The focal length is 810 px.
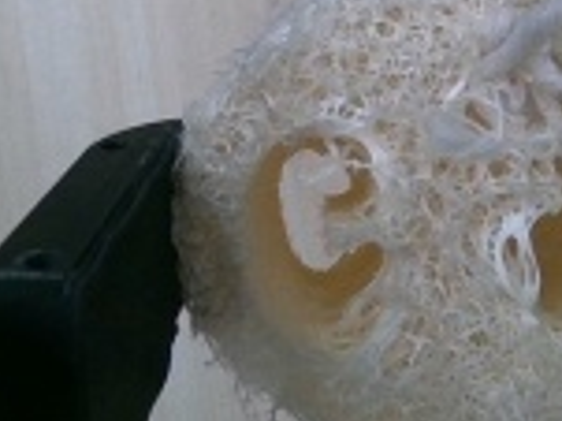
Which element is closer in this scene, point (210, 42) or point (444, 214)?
point (444, 214)

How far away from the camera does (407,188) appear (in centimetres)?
7.3

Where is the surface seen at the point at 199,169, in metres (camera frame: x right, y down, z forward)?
(-0.008, -0.004, 0.082)

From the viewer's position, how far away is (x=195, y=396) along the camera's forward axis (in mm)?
273

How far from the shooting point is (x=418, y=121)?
0.235 ft

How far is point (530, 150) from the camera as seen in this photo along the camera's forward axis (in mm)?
72

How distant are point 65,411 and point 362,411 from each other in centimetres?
2.7

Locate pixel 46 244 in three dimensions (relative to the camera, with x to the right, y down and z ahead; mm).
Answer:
(-20, 3, 72)

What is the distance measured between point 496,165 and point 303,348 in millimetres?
25

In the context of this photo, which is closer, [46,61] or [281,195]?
[281,195]

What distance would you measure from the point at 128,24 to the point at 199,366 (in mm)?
114

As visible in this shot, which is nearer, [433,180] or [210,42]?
[433,180]

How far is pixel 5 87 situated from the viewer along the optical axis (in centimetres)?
27.4

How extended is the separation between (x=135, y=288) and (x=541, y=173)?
40 millimetres

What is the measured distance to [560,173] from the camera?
0.246 ft

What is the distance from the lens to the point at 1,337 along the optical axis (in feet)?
0.227

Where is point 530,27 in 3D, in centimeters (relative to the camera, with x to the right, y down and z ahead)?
(2.2, -1.6, 6.9)

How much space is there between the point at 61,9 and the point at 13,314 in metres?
0.222

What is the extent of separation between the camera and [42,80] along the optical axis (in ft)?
0.894

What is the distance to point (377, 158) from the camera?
7.3 centimetres
